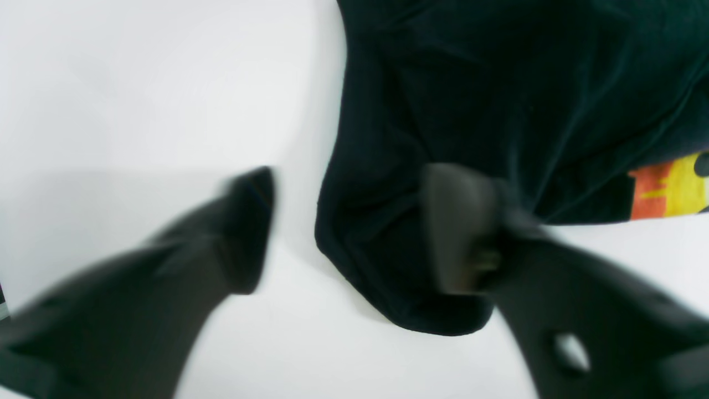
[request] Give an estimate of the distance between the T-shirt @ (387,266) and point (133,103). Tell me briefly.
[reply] Approximately 19.0 centimetres.
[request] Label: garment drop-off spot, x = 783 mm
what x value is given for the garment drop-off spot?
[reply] The garment drop-off spot is at x = 783 mm.
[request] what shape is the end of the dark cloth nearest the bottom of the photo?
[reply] It's a blunt flap with rounded corners.
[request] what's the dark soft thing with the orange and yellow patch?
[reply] a piece of clothing, likely a T-shirt
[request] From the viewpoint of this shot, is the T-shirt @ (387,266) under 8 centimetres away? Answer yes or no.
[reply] no
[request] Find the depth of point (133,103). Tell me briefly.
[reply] Approximately 18.9 centimetres.
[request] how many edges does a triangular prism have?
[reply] nine edges
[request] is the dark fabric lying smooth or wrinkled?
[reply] It's wrinkled, with several creases and folds.
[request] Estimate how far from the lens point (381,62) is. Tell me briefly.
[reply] 17.5 centimetres, roughly.
